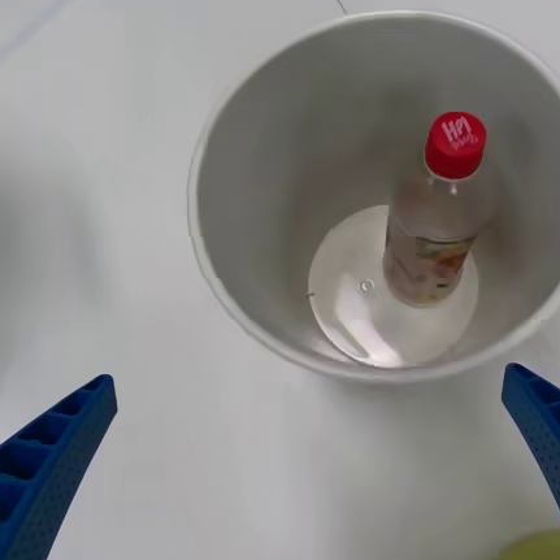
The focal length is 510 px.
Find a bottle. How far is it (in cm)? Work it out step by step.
Pixel: (432, 224)
Edges: (398, 188), (480, 229)
Apparent size = √((480 − 398)² + (229 − 188)²) = 92 px
Real size ≈ 5.6 cm
Depth = focal length × real size ÷ apparent size = 510 × 5.6 ÷ 92 = 31.0 cm
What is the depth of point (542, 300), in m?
0.234
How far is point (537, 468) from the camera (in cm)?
40.0
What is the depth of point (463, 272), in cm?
45.0
